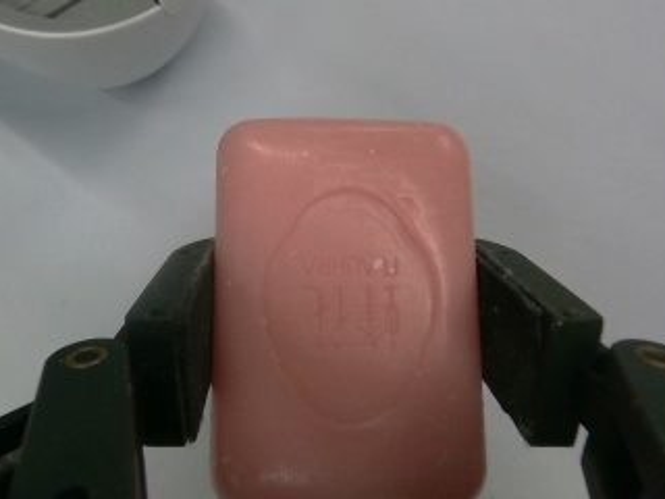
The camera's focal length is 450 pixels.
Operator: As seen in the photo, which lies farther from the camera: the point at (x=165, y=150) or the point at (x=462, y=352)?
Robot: The point at (x=165, y=150)
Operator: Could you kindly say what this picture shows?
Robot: The picture shows a pink bar that looks like soap between the dark fingers of a gripper, over a pale surface.
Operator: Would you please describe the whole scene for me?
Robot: A pink bar with rounded corners sits between two dark gripper fingers, above a plain pale surface. Its face has an oval outline with lettering that appears upside down. Part of a white, rounded object is visible in the top left corner.
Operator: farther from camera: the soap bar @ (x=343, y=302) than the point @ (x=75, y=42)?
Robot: No
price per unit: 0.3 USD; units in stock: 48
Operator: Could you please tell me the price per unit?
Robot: The price per unit is 0.3 USD.
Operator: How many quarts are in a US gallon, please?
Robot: Four quarts.
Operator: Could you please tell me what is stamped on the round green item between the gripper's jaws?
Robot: The item between the jaws is actually pink and rectangular, with an oval and some lettering pressed into it.
